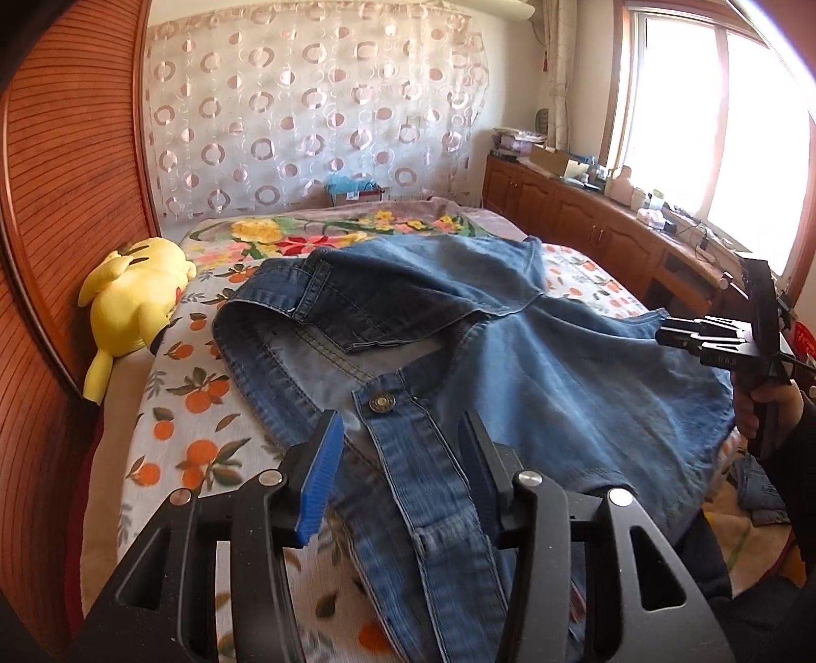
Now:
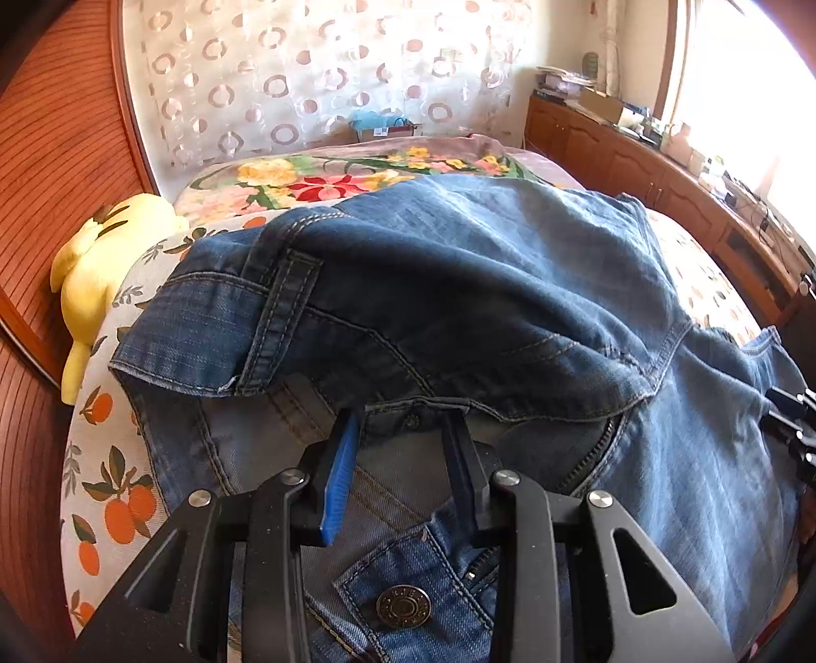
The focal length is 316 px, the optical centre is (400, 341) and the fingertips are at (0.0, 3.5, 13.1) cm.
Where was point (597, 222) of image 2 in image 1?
[487, 252]
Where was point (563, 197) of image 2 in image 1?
[468, 241]
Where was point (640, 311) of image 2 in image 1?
[502, 293]
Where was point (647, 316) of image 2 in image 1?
[507, 294]
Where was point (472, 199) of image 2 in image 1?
[408, 249]
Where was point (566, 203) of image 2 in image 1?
[468, 244]
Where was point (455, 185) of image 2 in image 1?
[399, 241]
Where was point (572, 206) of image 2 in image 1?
[472, 245]
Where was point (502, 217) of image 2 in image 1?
[425, 258]
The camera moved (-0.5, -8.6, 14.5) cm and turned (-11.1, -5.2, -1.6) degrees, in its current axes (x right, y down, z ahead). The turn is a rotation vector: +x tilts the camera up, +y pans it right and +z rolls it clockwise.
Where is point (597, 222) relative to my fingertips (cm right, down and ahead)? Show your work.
Same point in image 1: (487, 252)
Lens distortion: too large to triangulate
Depth by eye ≈ 19.5 cm
Right of the camera ≈ 15.2 cm
Down from the camera ≈ -9.2 cm
Offset = (right, down, depth) − fingertips = (15.2, -9.2, 19.5) − (0.0, 3.5, 13.1) = (15.2, -12.7, 6.4) cm
Between the fingers? no
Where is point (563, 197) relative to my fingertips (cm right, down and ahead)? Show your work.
Same point in image 1: (468, 241)
Lens distortion: too large to triangulate
Depth by eye ≈ 22.5 cm
Right of the camera ≈ 14.1 cm
Down from the camera ≈ -12.4 cm
Offset = (right, down, depth) − fingertips = (14.1, -12.4, 22.5) − (0.0, 3.5, 13.1) = (14.1, -15.9, 9.4) cm
Between the fingers? no
